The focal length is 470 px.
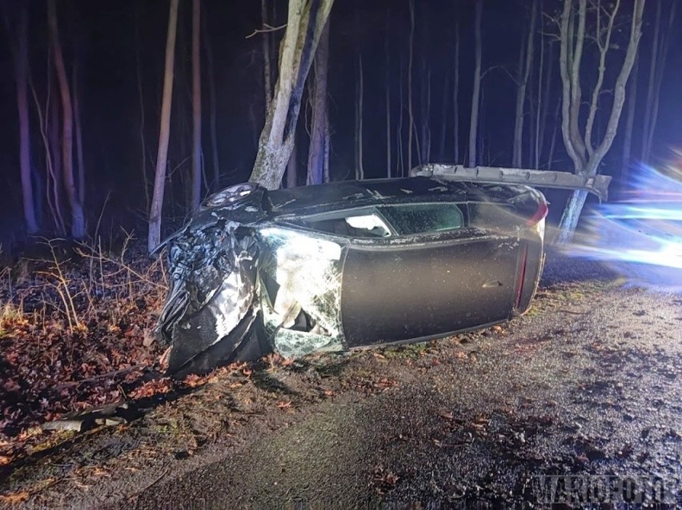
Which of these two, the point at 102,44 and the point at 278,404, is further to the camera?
the point at 102,44

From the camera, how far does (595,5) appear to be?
11.0m

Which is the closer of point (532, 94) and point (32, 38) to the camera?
point (32, 38)

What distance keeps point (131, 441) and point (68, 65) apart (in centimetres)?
1769

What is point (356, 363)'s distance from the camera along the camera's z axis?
13.8 ft

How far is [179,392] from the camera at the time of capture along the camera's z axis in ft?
12.6

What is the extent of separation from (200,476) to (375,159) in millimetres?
29258

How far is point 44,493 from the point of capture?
269 cm

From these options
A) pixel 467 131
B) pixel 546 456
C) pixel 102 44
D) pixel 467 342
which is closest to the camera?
pixel 546 456

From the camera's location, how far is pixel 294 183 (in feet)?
49.6

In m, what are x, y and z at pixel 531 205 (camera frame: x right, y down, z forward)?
(1.88, -0.50, 4.69)

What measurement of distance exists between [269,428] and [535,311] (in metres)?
3.50

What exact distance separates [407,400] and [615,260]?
5.96 meters

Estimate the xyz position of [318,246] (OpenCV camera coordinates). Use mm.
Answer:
(-179, -68, 3848)

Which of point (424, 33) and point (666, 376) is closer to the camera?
point (666, 376)

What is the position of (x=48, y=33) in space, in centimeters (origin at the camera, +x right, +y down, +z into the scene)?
(-804, -611, 1301)

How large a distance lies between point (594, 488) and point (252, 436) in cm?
206

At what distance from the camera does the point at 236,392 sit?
3777 mm

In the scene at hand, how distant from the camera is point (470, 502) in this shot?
8.16ft

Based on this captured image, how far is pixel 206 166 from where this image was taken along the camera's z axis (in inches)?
996

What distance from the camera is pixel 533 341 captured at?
14.9 ft

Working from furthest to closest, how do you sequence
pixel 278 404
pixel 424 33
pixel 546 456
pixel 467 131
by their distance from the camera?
1. pixel 467 131
2. pixel 424 33
3. pixel 278 404
4. pixel 546 456

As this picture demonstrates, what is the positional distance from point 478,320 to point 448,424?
135cm
